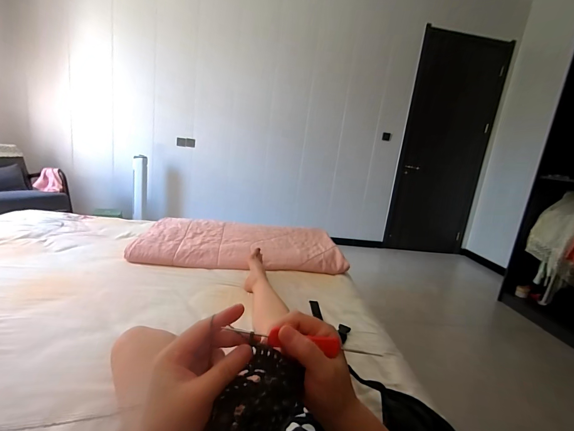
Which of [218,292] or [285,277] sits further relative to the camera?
[285,277]

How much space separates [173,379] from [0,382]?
27.03 inches

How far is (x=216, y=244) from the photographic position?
4.339 feet

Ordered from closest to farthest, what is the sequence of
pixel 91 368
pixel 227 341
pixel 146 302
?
pixel 227 341
pixel 91 368
pixel 146 302

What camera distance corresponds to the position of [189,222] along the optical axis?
151.9 cm

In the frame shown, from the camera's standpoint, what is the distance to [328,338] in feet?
0.88

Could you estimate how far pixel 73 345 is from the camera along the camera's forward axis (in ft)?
2.39

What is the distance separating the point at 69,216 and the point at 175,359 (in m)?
1.70

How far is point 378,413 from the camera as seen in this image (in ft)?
2.06

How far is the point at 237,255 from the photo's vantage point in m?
1.27

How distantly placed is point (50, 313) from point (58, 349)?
0.15 metres

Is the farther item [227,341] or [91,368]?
[91,368]

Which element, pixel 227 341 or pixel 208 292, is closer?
pixel 227 341

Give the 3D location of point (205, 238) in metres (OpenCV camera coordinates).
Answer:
(-0.380, 0.105, 1.366)

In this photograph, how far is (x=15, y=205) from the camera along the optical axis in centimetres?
209.0

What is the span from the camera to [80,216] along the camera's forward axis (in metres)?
1.58

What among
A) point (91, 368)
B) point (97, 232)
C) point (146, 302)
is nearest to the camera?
point (91, 368)

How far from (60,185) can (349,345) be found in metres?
2.56

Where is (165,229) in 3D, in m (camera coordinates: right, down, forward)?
(-0.572, 0.066, 1.379)

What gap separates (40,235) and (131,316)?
796mm

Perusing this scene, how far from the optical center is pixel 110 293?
0.94 meters

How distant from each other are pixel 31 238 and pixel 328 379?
1511 millimetres

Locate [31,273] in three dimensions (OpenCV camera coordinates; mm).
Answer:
(-848, 194, 973)
